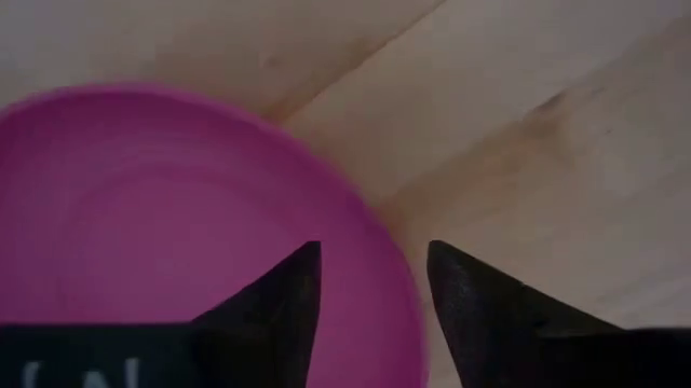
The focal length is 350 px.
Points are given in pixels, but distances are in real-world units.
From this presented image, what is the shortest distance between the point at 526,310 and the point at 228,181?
0.331ft

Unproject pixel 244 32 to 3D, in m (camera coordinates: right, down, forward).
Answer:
(-0.034, -0.055, 0.116)

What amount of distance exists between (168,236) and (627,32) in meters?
0.17

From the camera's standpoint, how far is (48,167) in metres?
0.12

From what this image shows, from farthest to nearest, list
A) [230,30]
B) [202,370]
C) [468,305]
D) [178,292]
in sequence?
[178,292], [230,30], [468,305], [202,370]

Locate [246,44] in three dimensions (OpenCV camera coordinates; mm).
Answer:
(-34, -51, 117)

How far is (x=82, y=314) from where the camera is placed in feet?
0.48

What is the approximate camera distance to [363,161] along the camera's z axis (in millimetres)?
129

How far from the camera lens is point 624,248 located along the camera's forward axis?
134mm

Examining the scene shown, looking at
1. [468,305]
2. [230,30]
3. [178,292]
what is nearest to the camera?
[468,305]

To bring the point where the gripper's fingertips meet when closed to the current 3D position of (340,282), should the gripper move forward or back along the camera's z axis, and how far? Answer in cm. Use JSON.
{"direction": "forward", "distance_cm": 2.3}

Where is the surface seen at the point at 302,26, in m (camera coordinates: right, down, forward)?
(-0.015, -0.056, 0.114)

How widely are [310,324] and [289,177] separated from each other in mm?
56

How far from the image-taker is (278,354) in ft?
0.20

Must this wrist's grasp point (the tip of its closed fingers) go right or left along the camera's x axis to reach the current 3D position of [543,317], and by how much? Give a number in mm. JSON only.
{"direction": "right", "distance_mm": 24}

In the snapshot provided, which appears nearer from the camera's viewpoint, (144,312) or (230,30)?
(230,30)

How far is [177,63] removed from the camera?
12.0cm

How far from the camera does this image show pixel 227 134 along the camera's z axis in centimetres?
11.7

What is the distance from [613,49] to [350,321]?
0.429 ft

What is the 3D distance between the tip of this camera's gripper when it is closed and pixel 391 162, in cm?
3.7

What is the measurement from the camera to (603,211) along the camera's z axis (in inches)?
5.10

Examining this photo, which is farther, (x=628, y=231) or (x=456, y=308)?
(x=628, y=231)

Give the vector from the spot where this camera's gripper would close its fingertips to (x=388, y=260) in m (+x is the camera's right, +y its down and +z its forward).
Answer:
(0.005, 0.005, 0.022)

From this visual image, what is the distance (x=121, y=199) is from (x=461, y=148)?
0.416 feet

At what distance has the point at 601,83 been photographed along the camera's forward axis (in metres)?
0.12

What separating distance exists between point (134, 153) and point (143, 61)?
0.106ft

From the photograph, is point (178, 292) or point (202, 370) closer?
point (202, 370)
